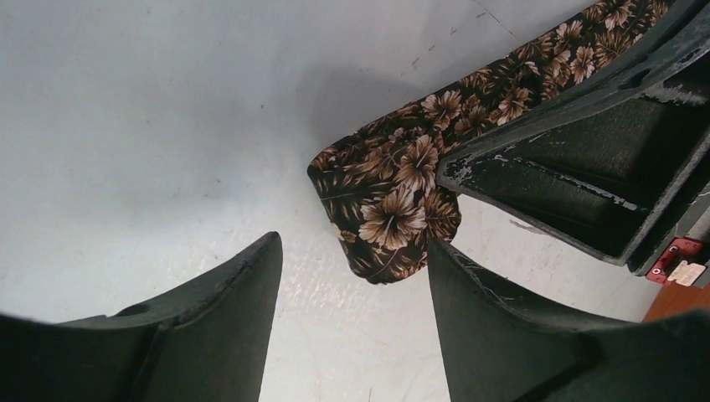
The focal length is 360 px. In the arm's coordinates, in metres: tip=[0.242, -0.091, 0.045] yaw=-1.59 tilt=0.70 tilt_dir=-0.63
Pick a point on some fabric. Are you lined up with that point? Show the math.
Fabric: at (390, 209)
Spot straight below the gripper: (347, 240)
Gap right in the image ≈ 0.015 m
Gap up in the image ≈ 0.014 m
Image right, in the arm's axes = (cos(yaw), sin(yaw)) = (cos(-1.59), sin(-1.59)) = (-0.019, -1.000)
Image up, in the arm's axes = (-sin(yaw), cos(yaw)) = (1.000, -0.019)
Move = gap right × image right + gap up × image up = 0.015 × (-0.019, -1.000) + 0.014 × (1.000, -0.019) = (0.014, -0.015) m
New position = tip + move = (0.242, -0.091) + (0.014, -0.015) = (0.256, -0.106) m
Length of the move = √(0.014² + (-0.015)²) = 0.021 m
Lined up (within 0.02 m)? 0.021 ≥ 0.02, so no
